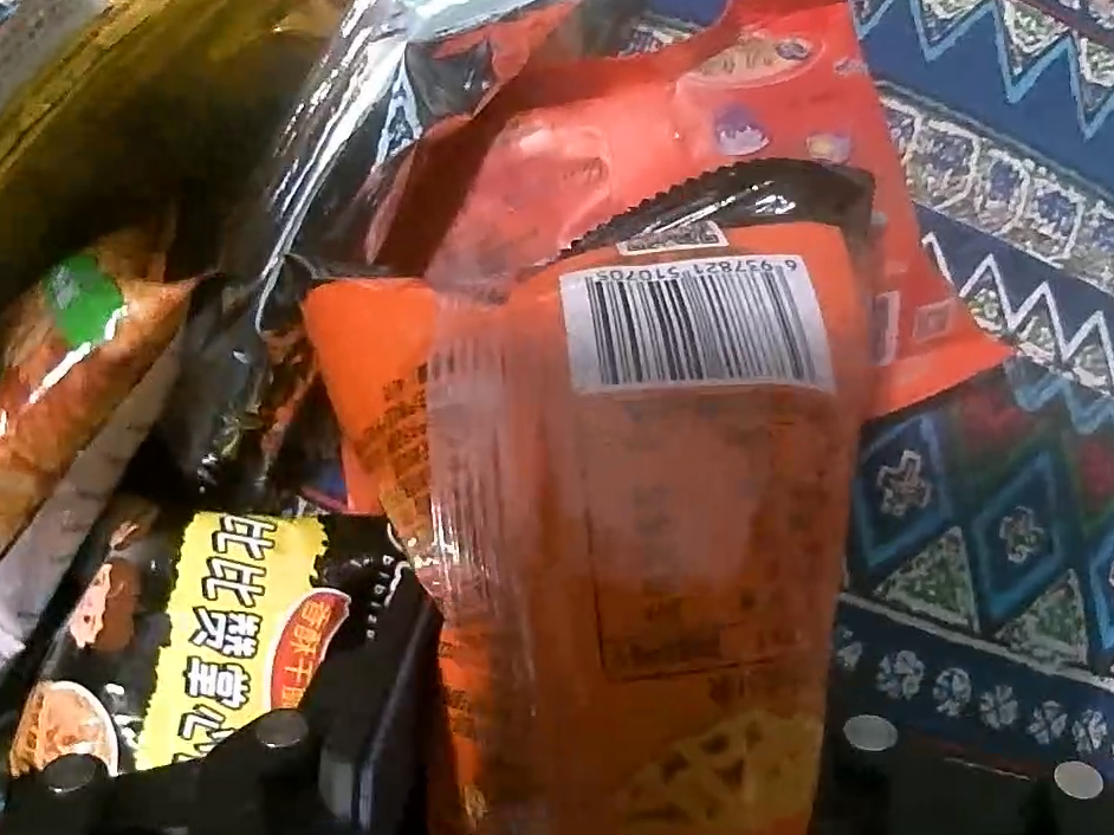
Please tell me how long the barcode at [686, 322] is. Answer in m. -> About 0.032 m
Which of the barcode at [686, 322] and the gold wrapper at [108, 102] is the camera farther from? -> The gold wrapper
